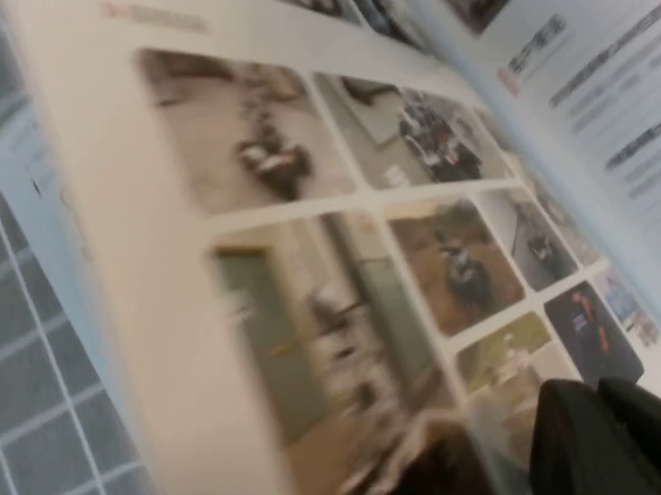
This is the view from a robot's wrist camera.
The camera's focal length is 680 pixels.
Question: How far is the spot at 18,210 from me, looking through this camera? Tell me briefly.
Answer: The spot at 18,210 is at a depth of 14.0 inches.

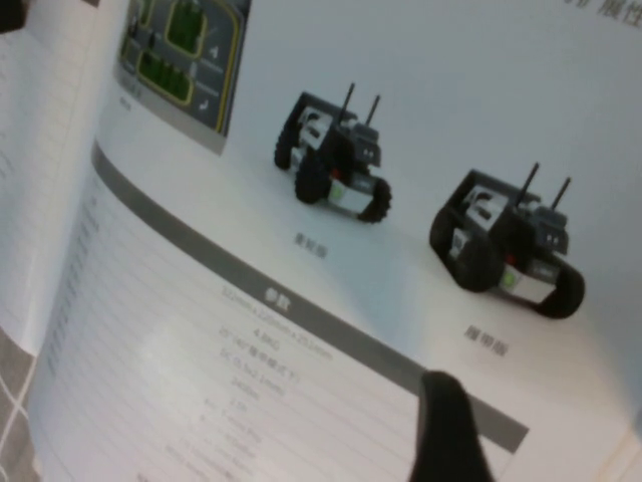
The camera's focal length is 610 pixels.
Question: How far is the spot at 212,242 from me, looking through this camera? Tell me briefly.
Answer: The spot at 212,242 is at a depth of 6.6 inches.

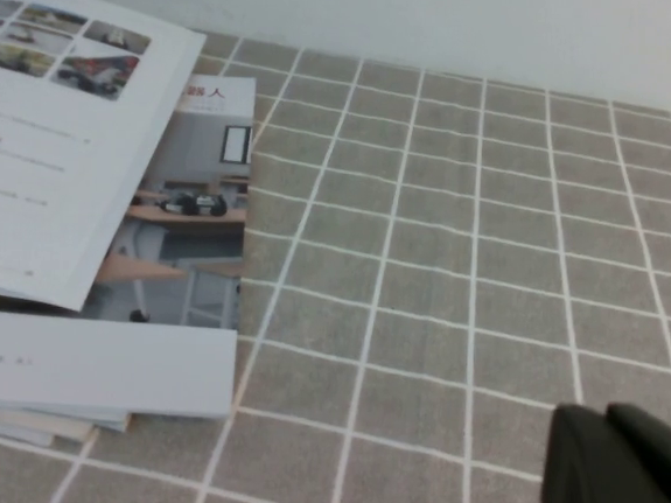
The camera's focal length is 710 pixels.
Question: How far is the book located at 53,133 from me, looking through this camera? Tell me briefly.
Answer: The book located at 53,133 is at a depth of 15.2 inches.

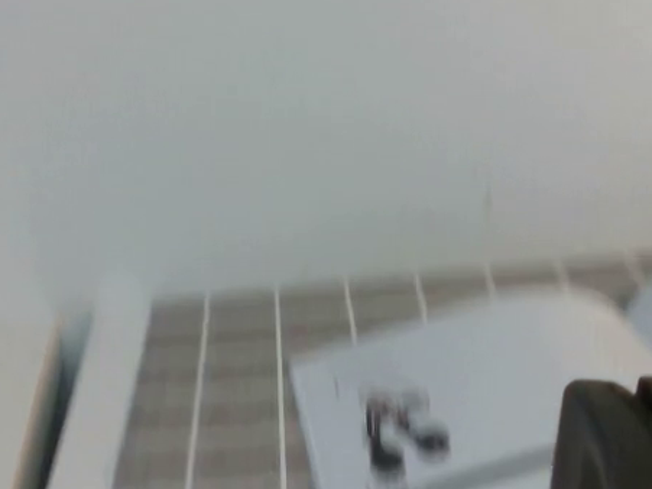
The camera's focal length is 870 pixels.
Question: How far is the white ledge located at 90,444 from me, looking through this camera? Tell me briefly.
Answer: The white ledge located at 90,444 is at a depth of 18.6 inches.

